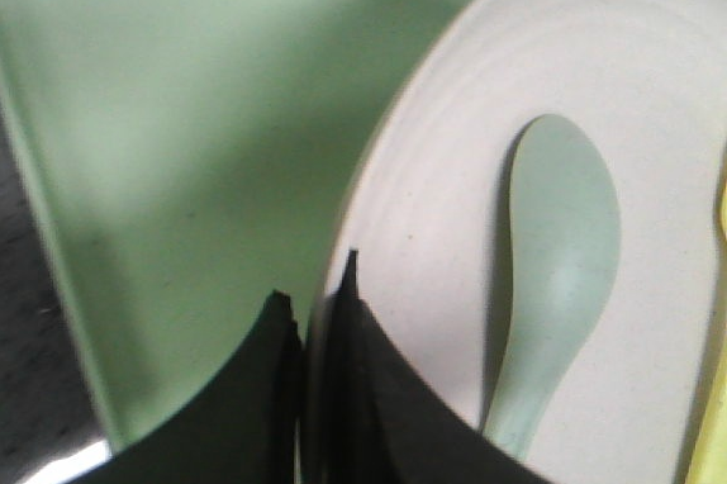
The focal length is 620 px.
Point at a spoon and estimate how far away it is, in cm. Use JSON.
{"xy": [565, 216], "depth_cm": 18.1}
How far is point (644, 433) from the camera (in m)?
0.199
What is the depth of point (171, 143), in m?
0.206
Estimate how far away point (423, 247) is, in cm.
15.4
